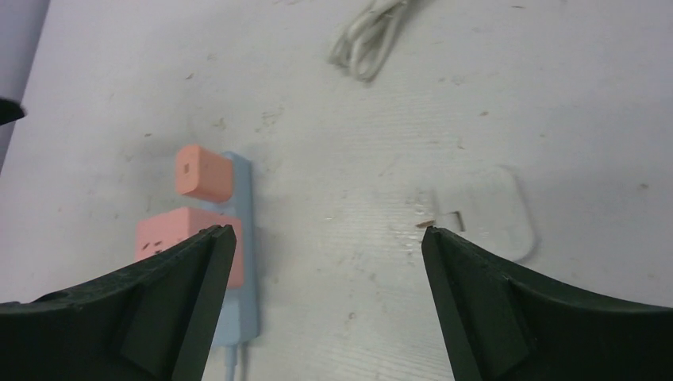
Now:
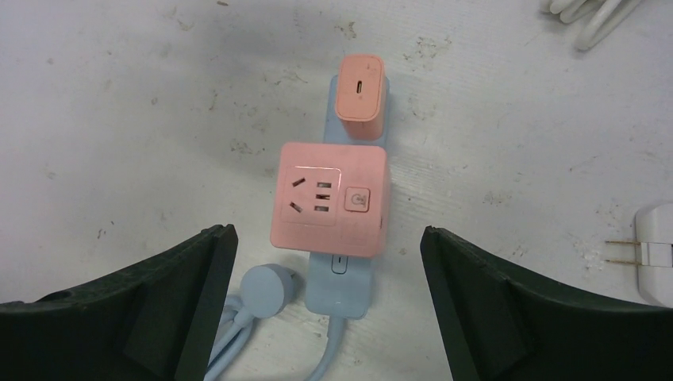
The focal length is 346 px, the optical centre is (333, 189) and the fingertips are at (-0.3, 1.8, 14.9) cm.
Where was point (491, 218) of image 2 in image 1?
[331, 234]
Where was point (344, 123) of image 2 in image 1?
[189, 196]
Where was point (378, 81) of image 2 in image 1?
[198, 160]
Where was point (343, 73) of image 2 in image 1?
[177, 162]
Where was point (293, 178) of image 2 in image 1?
[143, 244]
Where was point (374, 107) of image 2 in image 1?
[196, 179]
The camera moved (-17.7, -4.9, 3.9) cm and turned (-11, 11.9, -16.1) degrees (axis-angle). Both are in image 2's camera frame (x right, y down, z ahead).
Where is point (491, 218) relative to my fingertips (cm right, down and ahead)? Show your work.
Same point in image 1: (331, 234)
Lens distortion: small
With the camera's turn undone = (331, 234) rotated by (11, -11.9, 16.1) degrees = (256, 156)
Shift in x = 256 - 491 = -235 px
Pixels from centre = 256 - 333 = -77 px
Depth = (focal length * move right - pixels from centre * move ahead) / shift = (346 * (-17.7) - (-77) * 3.9) / (-235) = (-6124.2 - (-300.3)) / (-235) = -5823.9 / (-235) = 24.8 cm
Right of the camera = (x - centre x) * depth / focal length = (491 - 333) * 24.8 / 346 = 11.3 cm
Down from the camera = (y - centre y) * depth / focal length = (218 - 189) * 24.8 / 346 = 2.1 cm
Offset = (right, down, depth) - fingertips = (11.3, 2.1, 24.8) - (-0.3, 1.8, 14.9) = (11.6, 0.3, 9.9) cm
Is that point where the fingertips would close? no
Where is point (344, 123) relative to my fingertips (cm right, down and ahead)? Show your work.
Same point in image 1: (189, 196)
Lens distortion: small
With the camera's turn undone = (189, 196) rotated by (11, -11.9, 16.1) degrees = (105, 69)
Shift in x = 105 - 344 = -239 px
Pixels from centre = 105 - 333 = -228 px
Depth = (focal length * move right - pixels from centre * move ahead) / shift = (346 * (-17.7) - (-228) * 3.9) / (-239) = (-6124.2 - (-889.2)) / (-239) = -5235 / (-239) = 21.9 cm
Right of the camera = (x - centre x) * depth / focal length = (344 - 333) * 21.9 / 346 = 0.7 cm
Down from the camera = (y - centre y) * depth / focal length = (123 - 189) * 21.9 / 346 = -4.2 cm
Offset = (right, down, depth) - fingertips = (0.7, -4.2, 21.9) - (-0.3, 1.8, 14.9) = (1.0, -6.0, 7.0) cm
Is that point where the fingertips would close? no
